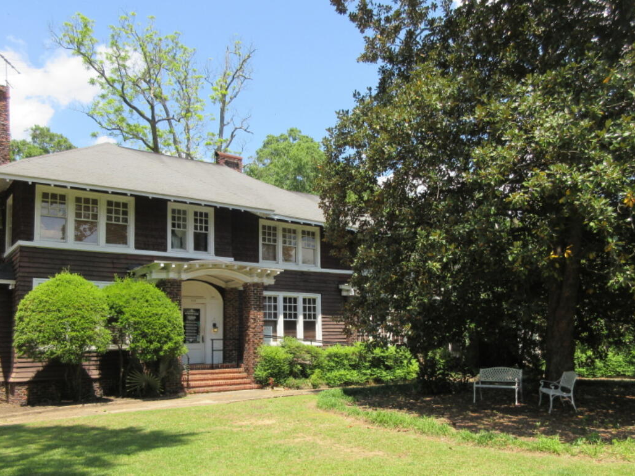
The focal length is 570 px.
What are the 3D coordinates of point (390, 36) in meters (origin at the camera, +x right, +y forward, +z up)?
(1.84, 14.40, 5.13)

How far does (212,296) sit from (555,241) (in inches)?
482

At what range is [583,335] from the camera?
629 inches

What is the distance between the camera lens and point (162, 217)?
58.4 feet

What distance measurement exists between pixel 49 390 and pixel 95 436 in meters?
6.56

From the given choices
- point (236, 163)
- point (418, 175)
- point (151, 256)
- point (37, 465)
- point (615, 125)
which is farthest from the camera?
point (236, 163)

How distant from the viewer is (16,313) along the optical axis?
575 inches

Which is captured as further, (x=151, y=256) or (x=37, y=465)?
(x=151, y=256)

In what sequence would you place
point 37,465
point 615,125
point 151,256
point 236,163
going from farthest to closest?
point 236,163, point 151,256, point 615,125, point 37,465

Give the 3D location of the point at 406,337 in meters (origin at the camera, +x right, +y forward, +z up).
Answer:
(2.05, 13.12, -2.30)

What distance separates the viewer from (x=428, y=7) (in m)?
14.0

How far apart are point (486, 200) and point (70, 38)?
31.3 meters

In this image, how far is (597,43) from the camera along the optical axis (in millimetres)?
11831

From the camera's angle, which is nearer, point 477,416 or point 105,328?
point 477,416

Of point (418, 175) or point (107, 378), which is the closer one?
point (418, 175)

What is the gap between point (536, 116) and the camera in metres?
9.74

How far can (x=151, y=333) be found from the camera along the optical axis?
14.5 metres

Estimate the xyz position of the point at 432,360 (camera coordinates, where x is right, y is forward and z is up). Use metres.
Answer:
(2.93, 14.46, -3.12)

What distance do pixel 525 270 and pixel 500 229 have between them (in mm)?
800

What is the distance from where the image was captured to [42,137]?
146 feet

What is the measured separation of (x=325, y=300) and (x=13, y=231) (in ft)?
36.3

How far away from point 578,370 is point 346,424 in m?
13.4

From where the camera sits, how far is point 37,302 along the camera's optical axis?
13787 mm
